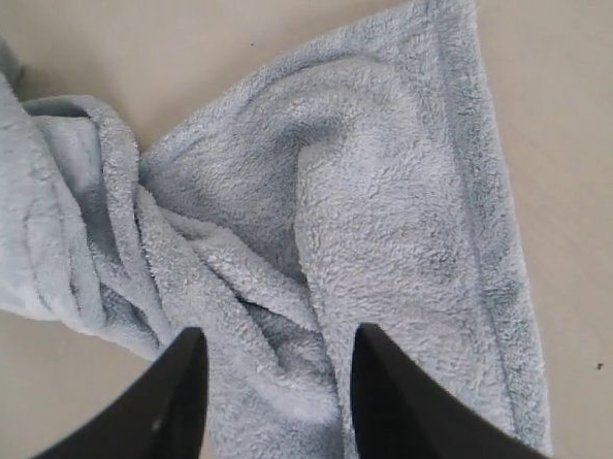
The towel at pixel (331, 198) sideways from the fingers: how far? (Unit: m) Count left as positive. -0.03
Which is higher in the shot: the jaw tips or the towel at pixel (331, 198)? the towel at pixel (331, 198)
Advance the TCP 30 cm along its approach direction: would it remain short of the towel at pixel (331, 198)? no
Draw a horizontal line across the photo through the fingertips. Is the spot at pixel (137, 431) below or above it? below
